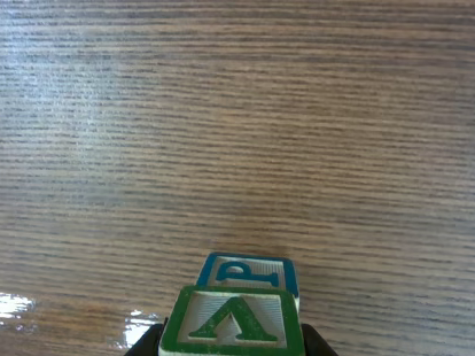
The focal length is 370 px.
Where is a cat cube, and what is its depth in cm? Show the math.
Location: (233, 329)
Endpoints: (166, 326), (301, 334)
Apparent size = √((301 − 166)² + (334 − 326)²) = 135 px
Actual size ≈ 3.0 cm
Distance from the camera = focal length × actual size ÷ apparent size = 370 × 3.0 ÷ 135 = 8.2 cm
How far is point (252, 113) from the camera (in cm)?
12.0
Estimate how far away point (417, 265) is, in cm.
12.5
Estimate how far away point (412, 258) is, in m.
0.12
